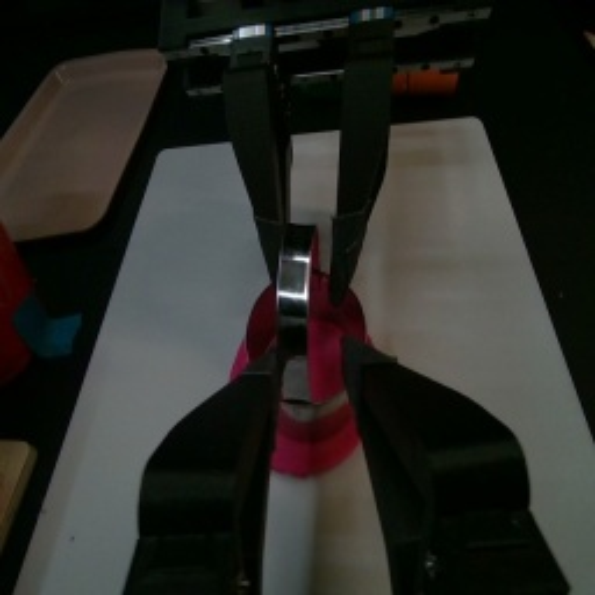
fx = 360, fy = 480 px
Q: The dough @ column 319, row 426 is less than 11 centimetres from camera, true?
A: nope
Q: Does the camera see pixel column 354, row 84 from a shorter distance than pixel column 94, row 119?
A: yep
Q: Looking at this photo, what's the depth of pixel column 442, row 310? Answer in a sentence.
A: The estimated depth of pixel column 442, row 310 from the camera is 21.1 centimetres.
Q: dist the dough @ column 319, row 426 to pixel column 442, row 310? Answer in a sentence.
A: As the crow flies, the dough @ column 319, row 426 to pixel column 442, row 310 is 9.5 centimetres.
Q: How much extra distance from the camera does pixel column 428, row 168 have compared with pixel column 377, row 558? Answer in a sentence.
A: Compared with pixel column 377, row 558, pixel column 428, row 168 is farther from the lens by 11.0 centimetres.
Q: What's the camera depth reading for pixel column 531, row 108? Answer in a sentence.
A: From the look of it, pixel column 531, row 108 is 28.7 centimetres from the camera.
Q: Estimate how far from the lens pixel column 445, row 472 is. Answer in a sentence.
A: The image puts pixel column 445, row 472 at a depth of 7.1 centimetres.
